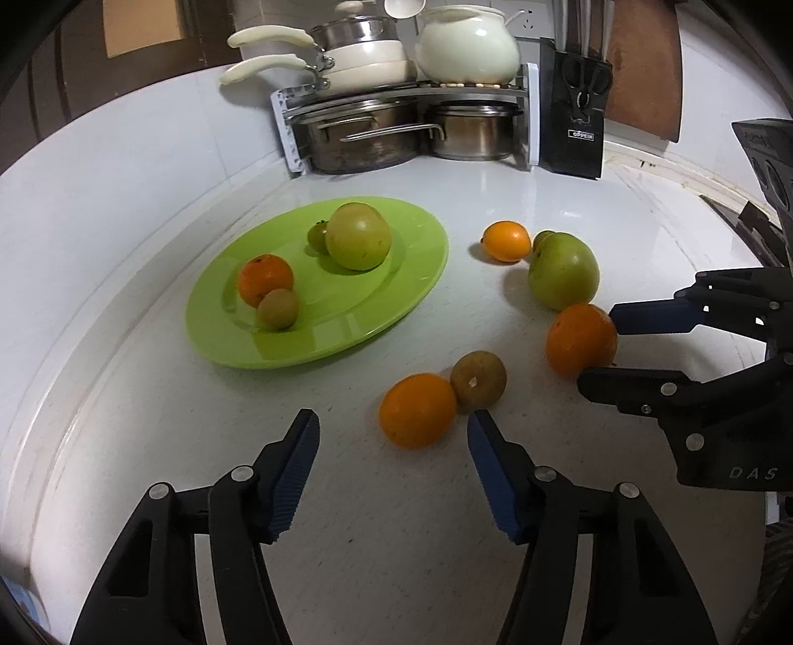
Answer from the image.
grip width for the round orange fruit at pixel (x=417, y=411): 36 millimeters
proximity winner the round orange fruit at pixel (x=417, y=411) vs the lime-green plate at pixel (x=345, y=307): The round orange fruit
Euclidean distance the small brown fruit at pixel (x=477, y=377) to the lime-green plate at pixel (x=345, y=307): 107 millimeters
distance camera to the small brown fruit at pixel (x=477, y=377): 132 millimeters
